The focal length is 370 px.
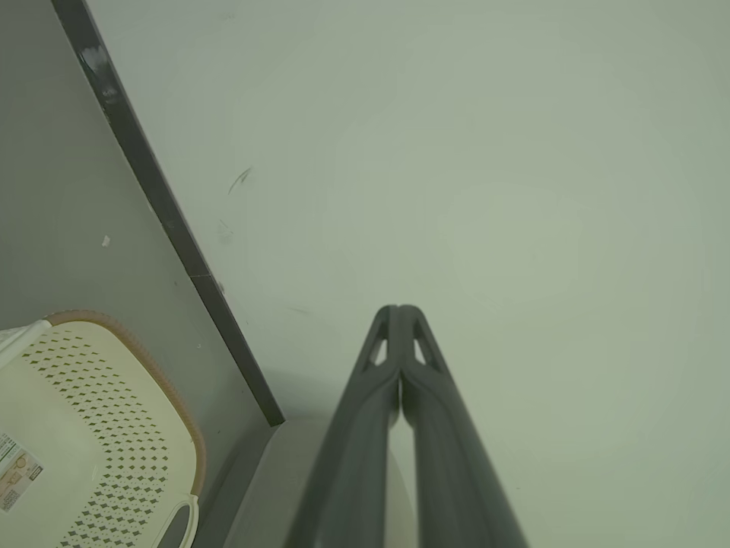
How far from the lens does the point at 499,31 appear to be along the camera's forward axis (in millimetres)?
418

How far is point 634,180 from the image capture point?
0.457 m

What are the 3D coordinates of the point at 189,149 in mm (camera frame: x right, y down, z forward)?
(-269, -193, 594)

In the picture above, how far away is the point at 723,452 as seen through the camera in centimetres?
65.7

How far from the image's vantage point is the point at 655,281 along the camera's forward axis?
518 mm

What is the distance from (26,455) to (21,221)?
0.884ft

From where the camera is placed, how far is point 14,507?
416mm

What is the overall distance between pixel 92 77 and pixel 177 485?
22.94 inches

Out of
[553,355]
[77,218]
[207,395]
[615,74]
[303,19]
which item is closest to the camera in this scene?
[615,74]

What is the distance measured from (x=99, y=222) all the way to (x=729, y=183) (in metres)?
0.879

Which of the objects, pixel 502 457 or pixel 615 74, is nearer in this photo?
pixel 615 74

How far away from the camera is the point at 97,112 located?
1.879ft

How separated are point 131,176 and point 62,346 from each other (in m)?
0.309

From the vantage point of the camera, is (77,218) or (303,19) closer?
(303,19)

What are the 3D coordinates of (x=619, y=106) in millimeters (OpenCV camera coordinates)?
(320, -210, 421)

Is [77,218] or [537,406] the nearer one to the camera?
[77,218]

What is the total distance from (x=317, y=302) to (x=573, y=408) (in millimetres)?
537

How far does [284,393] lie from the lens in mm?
854

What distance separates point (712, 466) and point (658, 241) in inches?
23.14

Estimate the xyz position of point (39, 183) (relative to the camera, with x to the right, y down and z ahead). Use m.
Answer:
(-0.408, -0.113, 0.485)

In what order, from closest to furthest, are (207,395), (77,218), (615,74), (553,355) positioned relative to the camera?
(615,74), (77,218), (553,355), (207,395)

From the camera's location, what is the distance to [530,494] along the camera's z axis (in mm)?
859

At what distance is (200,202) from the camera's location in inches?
25.27
